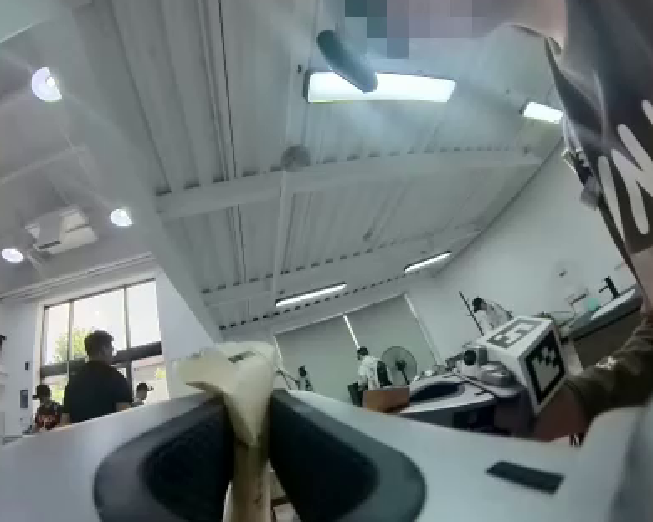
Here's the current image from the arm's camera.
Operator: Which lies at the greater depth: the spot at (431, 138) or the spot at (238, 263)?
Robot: the spot at (238, 263)
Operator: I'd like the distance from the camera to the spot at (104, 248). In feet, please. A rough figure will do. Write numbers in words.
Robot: fifteen feet
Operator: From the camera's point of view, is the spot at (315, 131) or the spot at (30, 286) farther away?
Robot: the spot at (30, 286)
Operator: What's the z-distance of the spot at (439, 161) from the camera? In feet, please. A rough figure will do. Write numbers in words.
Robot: nine feet
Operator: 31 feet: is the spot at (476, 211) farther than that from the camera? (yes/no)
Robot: no
